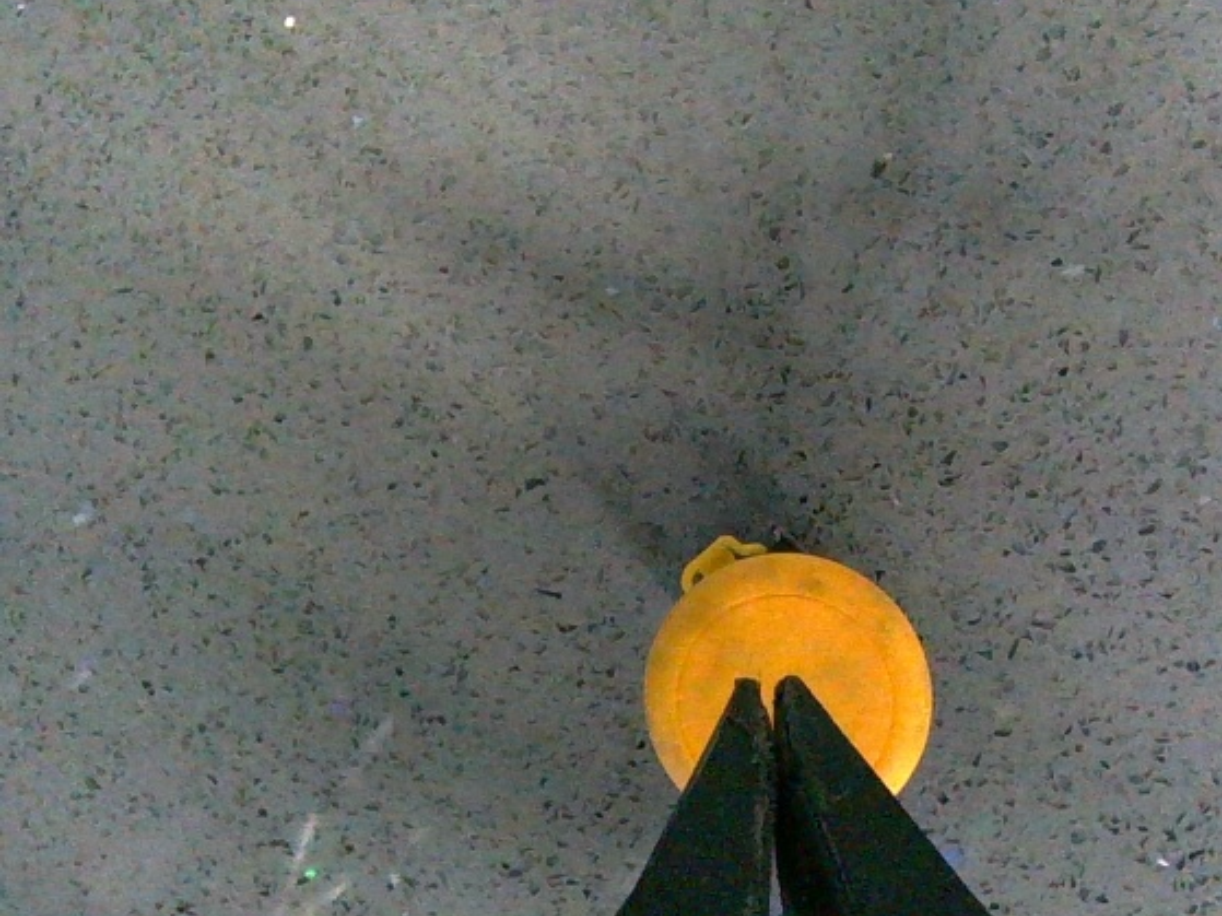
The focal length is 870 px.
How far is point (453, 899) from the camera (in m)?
0.19
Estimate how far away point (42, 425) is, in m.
0.20
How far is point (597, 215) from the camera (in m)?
0.19
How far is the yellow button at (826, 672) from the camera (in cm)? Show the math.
Physical size ≈ 3.6 cm
Edges: (648, 667), (930, 675)
Size in the image = √((930 − 648)² + (675 − 667)²) = 282 px
Depth = focal length × physical size / size in the image = 870 × 3.6 / 282 = 11.1 cm
